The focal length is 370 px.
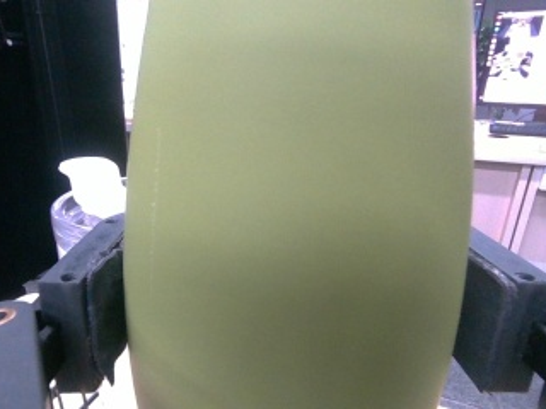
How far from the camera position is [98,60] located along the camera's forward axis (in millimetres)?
1325

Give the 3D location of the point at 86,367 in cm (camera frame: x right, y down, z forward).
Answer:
(-3.6, 3.2, 6.9)

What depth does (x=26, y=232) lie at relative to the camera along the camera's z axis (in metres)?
1.295

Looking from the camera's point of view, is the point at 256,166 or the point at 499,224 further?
the point at 499,224

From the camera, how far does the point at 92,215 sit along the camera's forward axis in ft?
0.677

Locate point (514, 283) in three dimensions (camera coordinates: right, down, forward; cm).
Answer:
(4.4, 1.4, 7.1)

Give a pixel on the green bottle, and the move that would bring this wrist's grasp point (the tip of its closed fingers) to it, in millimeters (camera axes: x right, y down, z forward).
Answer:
(301, 205), offset (4, -6, -58)

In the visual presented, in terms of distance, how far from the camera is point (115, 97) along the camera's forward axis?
1403 millimetres

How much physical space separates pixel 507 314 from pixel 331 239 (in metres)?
0.041

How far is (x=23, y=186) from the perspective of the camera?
49.62 inches

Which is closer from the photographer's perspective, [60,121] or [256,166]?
[256,166]

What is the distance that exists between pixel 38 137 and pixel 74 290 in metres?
1.497

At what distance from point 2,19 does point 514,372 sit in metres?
1.508

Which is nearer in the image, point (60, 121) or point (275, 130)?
point (275, 130)

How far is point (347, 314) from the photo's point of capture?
0.193 ft

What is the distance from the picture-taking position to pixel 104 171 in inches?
8.89

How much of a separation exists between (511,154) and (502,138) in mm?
124

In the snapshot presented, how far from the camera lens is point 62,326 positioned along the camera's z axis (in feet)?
0.219
